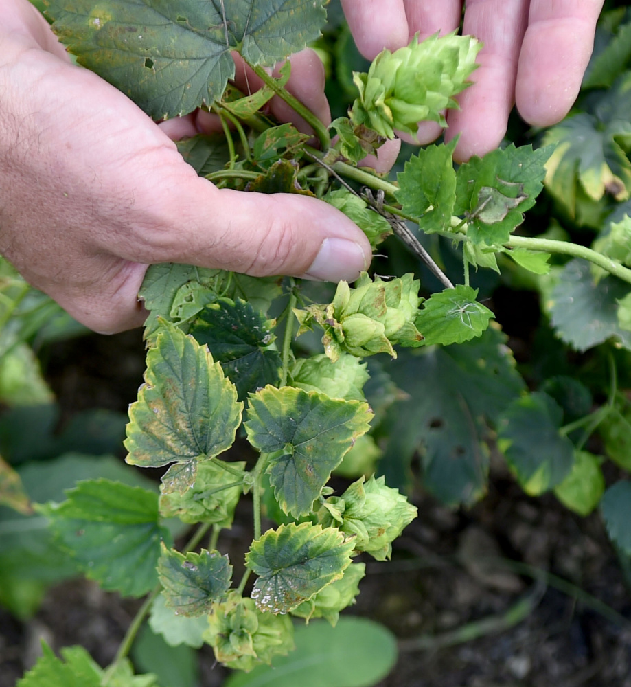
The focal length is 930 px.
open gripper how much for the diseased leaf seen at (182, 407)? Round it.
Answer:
3 cm
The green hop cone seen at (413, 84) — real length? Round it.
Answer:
4 cm
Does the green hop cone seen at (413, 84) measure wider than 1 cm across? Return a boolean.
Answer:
true
